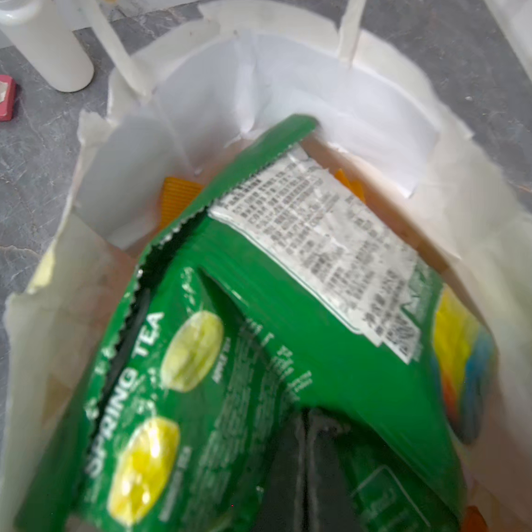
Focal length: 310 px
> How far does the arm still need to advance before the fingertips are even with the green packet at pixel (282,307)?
About 0.5 inches.
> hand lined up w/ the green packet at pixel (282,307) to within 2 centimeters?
No.
